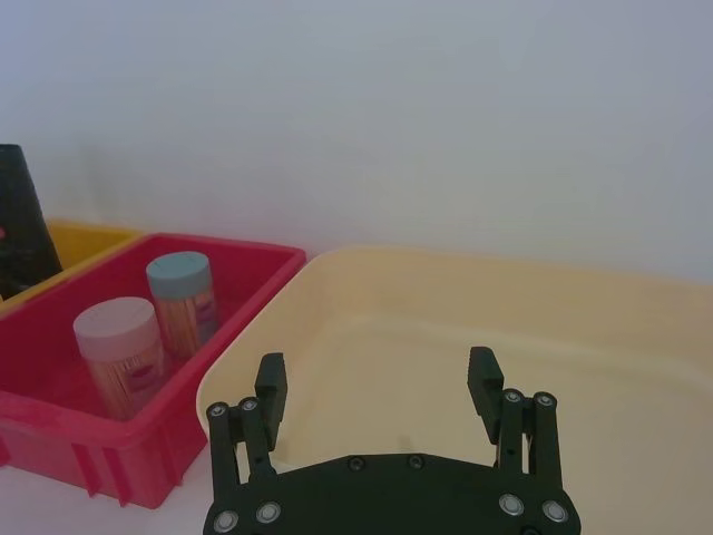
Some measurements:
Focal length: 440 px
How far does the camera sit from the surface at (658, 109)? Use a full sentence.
The camera sees the surface at (658, 109) at a depth of 12.5 inches.
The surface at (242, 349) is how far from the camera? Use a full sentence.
Relative to the camera, the surface at (242, 349) sits at a depth of 10.8 inches.
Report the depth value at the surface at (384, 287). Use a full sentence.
The surface at (384, 287) sits 16.1 inches from the camera.
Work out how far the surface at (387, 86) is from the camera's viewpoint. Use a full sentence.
In camera coordinates, the surface at (387, 86) has a depth of 14.0 inches.
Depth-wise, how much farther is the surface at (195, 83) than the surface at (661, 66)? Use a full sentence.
Depth-wise, the surface at (195, 83) exceeds the surface at (661, 66) by 3.8 inches.
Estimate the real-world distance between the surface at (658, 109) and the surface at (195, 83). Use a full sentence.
A string stretched from the surface at (658, 109) to the surface at (195, 83) would measure 15.2 inches.
